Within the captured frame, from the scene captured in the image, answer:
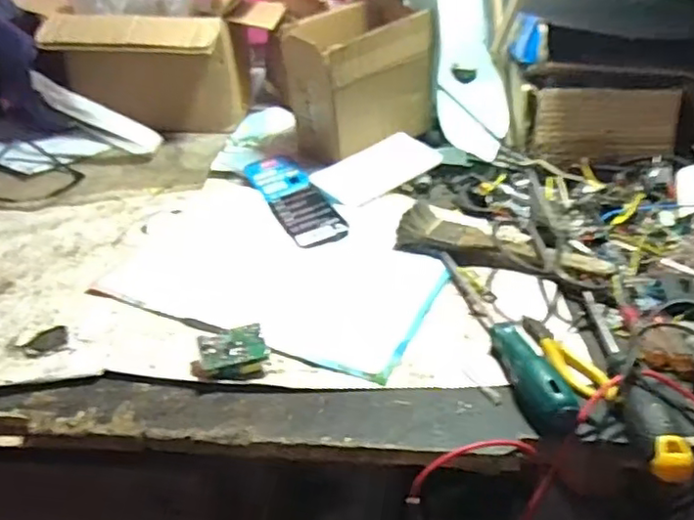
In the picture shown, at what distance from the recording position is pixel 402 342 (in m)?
0.492

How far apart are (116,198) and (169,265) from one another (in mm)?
182

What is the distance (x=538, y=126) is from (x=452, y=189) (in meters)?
0.110

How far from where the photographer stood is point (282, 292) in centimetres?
54.2

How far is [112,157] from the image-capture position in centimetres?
76.6

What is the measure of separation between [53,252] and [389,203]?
0.332 m

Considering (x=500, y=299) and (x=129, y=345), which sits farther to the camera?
(x=500, y=299)

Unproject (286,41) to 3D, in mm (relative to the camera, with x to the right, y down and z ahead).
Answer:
(-64, -230, 669)

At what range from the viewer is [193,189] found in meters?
0.721

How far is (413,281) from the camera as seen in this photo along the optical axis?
21.97 inches

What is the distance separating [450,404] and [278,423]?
0.119 m

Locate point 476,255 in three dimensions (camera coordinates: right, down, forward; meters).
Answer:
(0.116, -0.004, 0.575)

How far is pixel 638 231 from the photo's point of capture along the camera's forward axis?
0.574 m

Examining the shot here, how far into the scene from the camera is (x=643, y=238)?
57.0 cm

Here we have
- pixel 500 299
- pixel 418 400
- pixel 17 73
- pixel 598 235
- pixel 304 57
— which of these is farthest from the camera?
pixel 17 73

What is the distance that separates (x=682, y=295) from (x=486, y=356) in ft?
0.567

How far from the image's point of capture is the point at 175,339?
495mm

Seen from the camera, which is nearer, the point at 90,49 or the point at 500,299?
the point at 500,299

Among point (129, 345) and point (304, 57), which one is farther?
point (304, 57)

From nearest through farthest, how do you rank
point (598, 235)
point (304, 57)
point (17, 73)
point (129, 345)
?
1. point (129, 345)
2. point (598, 235)
3. point (304, 57)
4. point (17, 73)

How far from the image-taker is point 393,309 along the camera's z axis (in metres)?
0.526

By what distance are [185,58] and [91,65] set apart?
10.6 centimetres

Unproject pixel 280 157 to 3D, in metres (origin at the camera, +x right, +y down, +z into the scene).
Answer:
(-0.076, -0.117, 0.728)
